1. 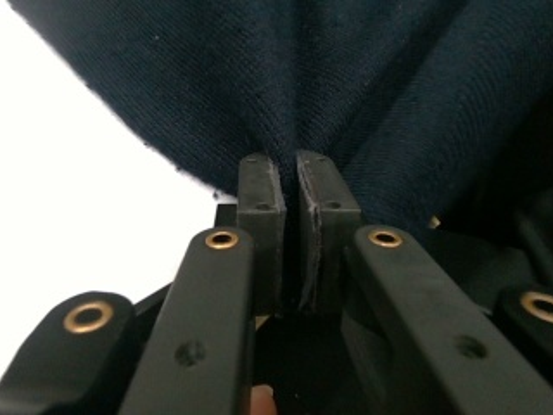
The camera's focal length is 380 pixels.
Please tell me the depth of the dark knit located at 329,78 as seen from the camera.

roughly 0.150m

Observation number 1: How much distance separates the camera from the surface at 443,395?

roughly 0.048m

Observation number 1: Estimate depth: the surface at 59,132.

roughly 0.132m

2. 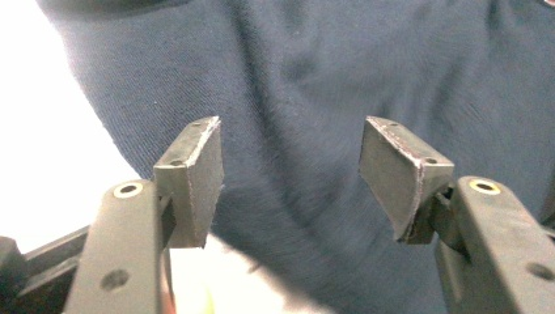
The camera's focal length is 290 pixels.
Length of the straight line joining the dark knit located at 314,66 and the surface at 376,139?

roughly 0.123m

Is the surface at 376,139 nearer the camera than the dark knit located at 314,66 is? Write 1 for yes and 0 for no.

1

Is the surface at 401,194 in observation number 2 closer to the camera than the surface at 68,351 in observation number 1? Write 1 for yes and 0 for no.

0

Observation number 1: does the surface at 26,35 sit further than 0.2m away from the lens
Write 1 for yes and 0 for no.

0

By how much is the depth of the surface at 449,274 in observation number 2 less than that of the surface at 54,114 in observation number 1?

0.065m

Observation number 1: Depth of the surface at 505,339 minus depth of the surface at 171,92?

roughly -0.080m

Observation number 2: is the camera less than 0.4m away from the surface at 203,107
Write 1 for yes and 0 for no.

1

